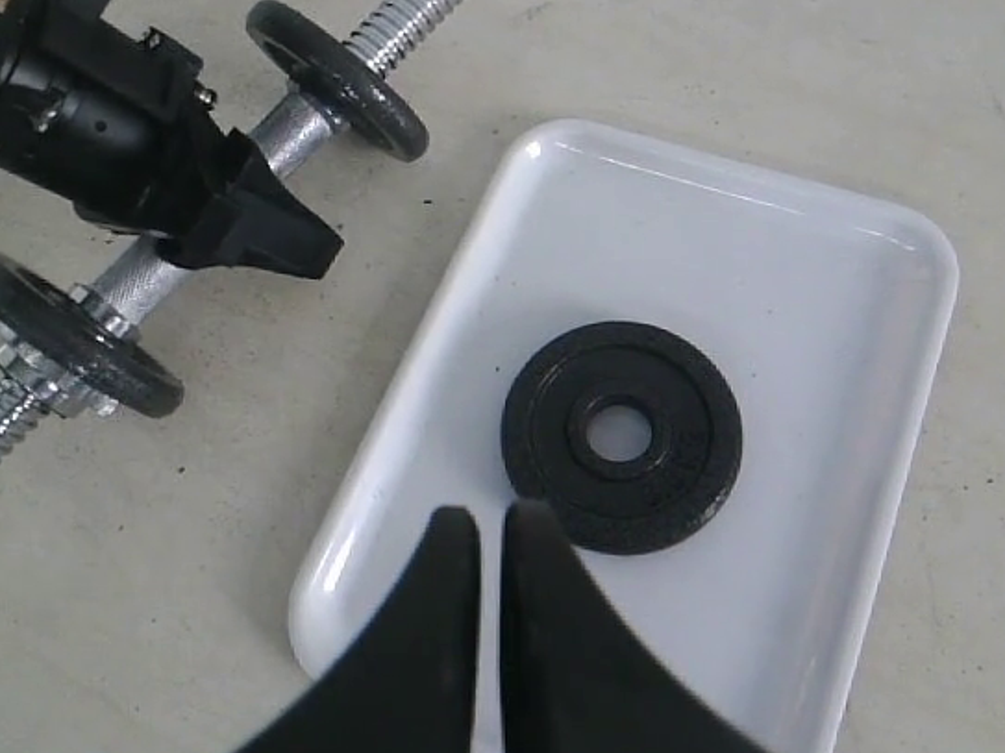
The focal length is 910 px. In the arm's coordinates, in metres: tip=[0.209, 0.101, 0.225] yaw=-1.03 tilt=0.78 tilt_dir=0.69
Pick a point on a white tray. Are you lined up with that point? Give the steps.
White tray: pixel (815, 289)
Going straight down, the gripper lands at: (574, 669)
Gap right in the image ≈ 0.106 m
Gap up in the image ≈ 0.150 m
Image right, in the arm's axes = (cos(yaw), sin(yaw)) = (cos(-1.03), sin(-1.03)) = (0.515, -0.857)
Image up, in the arm's axes = (-sin(yaw), cos(yaw)) = (0.857, 0.515)
Move = gap right × image right + gap up × image up = 0.106 × (0.515, -0.857) + 0.150 × (0.857, 0.515) = (0.183, -0.014) m
New position = tip + move = (0.209, 0.101) + (0.183, -0.014) = (0.392, 0.087) m
Length of the move = √(0.183² + (-0.014)²) = 0.184 m
Lined up (within 0.02 m)? 0.184 ≥ 0.02, so no
